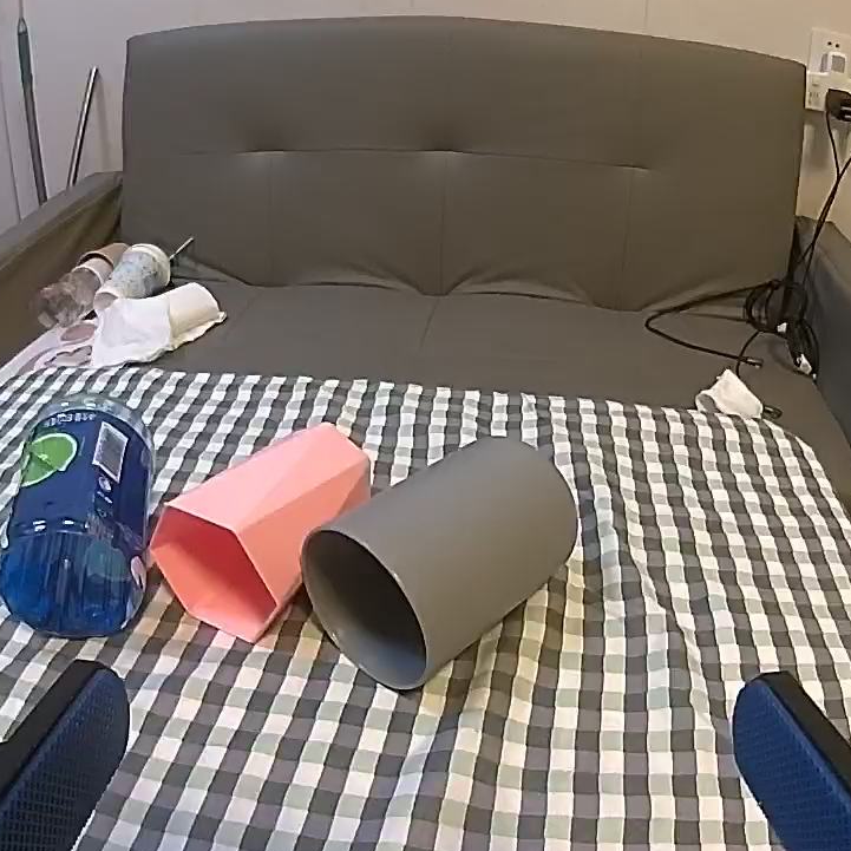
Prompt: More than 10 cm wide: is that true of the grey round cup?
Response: Nope.

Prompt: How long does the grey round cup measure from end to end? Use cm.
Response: 11.7

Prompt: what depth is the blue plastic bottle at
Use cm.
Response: 26.8

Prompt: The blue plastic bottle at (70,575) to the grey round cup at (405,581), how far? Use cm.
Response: 14.1

